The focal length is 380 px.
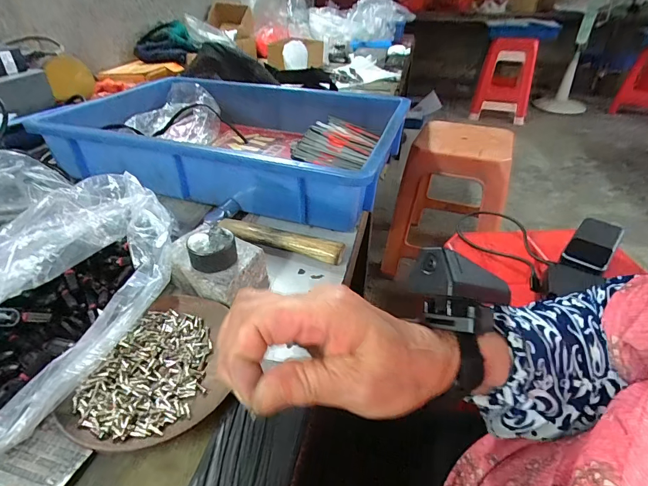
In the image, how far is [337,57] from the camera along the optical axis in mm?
1218

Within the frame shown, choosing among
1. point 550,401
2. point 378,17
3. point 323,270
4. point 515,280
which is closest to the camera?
point 550,401

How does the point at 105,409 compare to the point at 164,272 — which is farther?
the point at 164,272

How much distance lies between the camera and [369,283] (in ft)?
4.272

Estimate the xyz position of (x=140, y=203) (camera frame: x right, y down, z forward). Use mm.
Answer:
(-165, -36, 336)

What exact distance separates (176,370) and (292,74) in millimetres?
768

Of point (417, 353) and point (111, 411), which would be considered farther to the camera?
point (111, 411)

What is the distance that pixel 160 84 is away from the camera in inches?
25.05

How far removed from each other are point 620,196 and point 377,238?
132.3 cm

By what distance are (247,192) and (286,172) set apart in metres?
0.066

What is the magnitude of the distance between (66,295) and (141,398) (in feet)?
0.384

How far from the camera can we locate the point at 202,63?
0.718 m

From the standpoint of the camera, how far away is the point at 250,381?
6.74 inches

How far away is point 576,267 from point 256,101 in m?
0.536

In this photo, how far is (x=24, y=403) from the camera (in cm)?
21.2

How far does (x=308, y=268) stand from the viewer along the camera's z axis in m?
0.354

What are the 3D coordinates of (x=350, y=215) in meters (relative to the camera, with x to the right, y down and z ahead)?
(0.027, -0.029, 0.383)

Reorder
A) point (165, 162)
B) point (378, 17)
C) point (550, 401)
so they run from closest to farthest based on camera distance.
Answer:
point (550, 401), point (165, 162), point (378, 17)

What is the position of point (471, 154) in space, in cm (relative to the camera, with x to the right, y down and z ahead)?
(43.0, -26.1, 110.0)

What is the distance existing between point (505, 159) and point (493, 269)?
1.970 feet

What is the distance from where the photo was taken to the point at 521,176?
1.962m

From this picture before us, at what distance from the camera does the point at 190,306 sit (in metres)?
0.291

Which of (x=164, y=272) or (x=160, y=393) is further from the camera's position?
(x=164, y=272)
